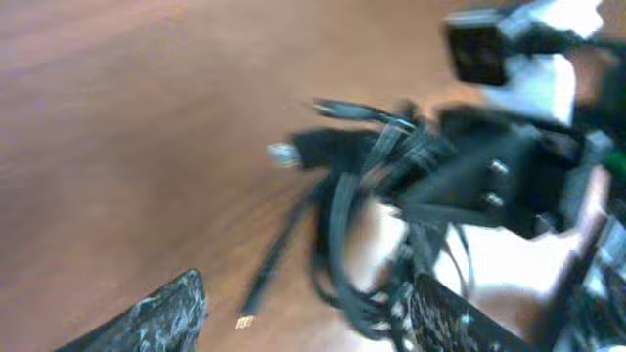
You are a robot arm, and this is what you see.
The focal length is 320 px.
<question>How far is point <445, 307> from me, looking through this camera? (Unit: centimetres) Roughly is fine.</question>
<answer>7 cm.</answer>
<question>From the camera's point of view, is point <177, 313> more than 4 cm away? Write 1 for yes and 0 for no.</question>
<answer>1</answer>
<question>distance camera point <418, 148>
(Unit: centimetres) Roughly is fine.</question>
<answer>20 cm.</answer>
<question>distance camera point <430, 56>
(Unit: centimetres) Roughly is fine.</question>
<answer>51 cm.</answer>
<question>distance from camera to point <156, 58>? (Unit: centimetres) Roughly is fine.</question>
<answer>36 cm.</answer>
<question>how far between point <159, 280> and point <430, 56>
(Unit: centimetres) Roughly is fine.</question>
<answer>49 cm.</answer>
